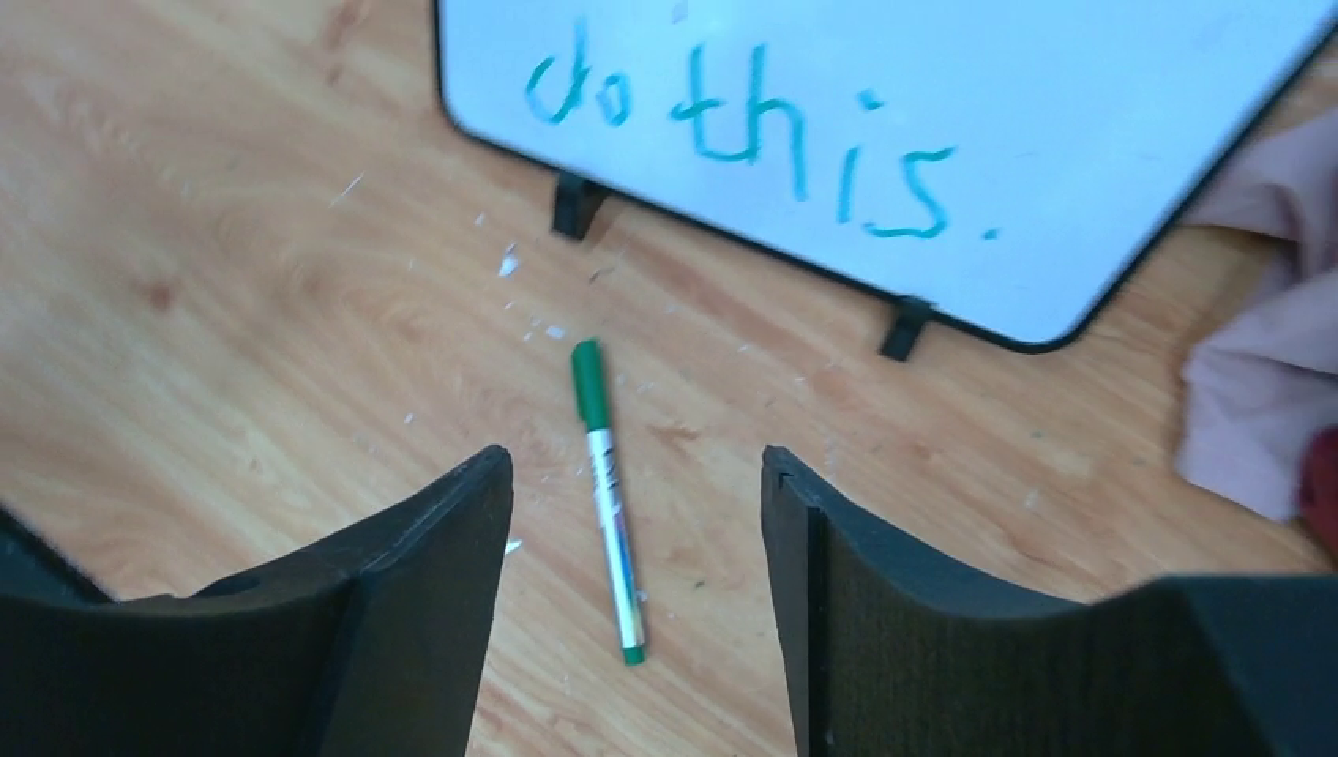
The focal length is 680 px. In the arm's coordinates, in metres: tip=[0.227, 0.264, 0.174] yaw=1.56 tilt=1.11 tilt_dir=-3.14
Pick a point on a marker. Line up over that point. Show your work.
Marker: pixel (608, 499)
Where the gripper would land: (658, 505)
Offset right in the picture ~ -0.022 m
Offset up in the picture ~ 0.002 m
Picture right, in the arm's axes = (cos(yaw), sin(yaw)) = (cos(1.56), sin(1.56)) = (0.011, 1.000)
Picture up, in the arm's axes = (-sin(yaw), cos(yaw)) = (-1.000, 0.011)
Move = offset right * picture right + offset up * picture up = -0.022 * (0.011, 1.000) + 0.002 * (-1.000, 0.011) = (-0.002, -0.022) m
Goal = tip + move = (0.227, 0.264) + (-0.002, -0.022) = (0.225, 0.242) m
Length of the move = sqrt((-0.002)**2 + (-0.022)**2) = 0.022 m
Lined up before moving (within 0.02 m)? 0.022 >= 0.02, so no
